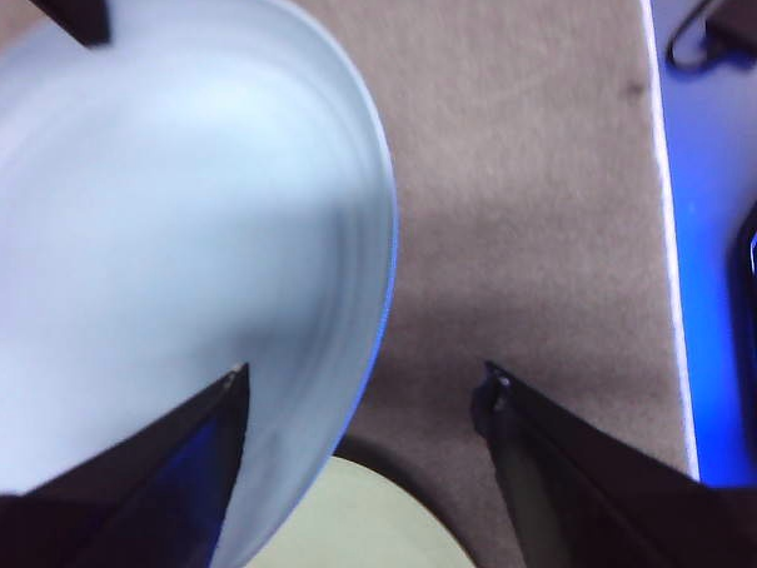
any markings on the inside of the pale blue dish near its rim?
Yes, there are faint curved ridges running along the inside of the rim.
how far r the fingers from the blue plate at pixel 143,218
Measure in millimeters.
about 137 millimeters
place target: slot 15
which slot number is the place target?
slot 15
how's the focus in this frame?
It's soft and somewhat blurry overall.
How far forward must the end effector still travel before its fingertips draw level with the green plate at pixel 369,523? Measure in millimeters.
about 122 millimeters
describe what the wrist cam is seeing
A large pale blue dish and part of a pale green round item sit on a brownish surface, with dark gripper fingers at the bottom and a bright blue area on the right.
